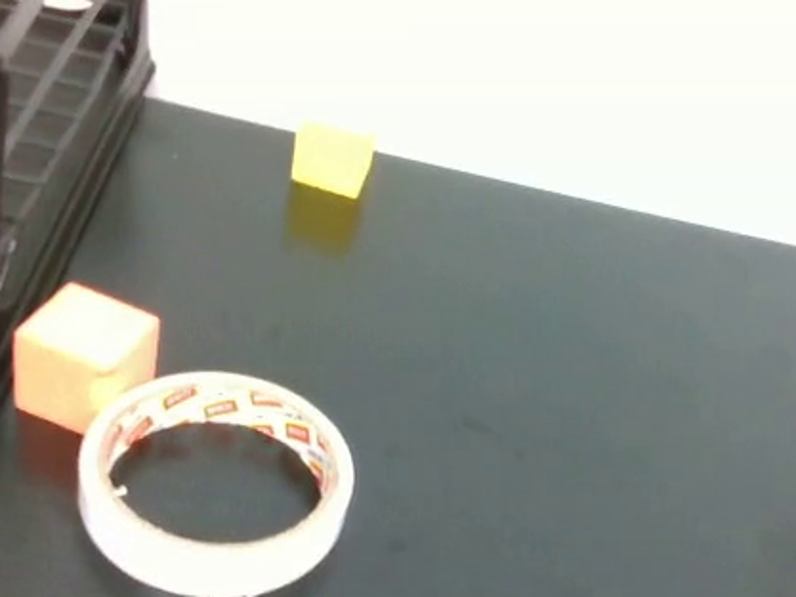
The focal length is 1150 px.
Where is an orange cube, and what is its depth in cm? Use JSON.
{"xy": [86, 346], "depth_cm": 41.4}
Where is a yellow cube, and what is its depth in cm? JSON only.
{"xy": [333, 159], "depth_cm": 58.8}
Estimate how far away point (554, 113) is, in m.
0.655
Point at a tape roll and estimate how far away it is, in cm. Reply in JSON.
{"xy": [170, 563], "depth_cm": 38.3}
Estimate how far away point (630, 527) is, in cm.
46.9
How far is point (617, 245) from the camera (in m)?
0.624
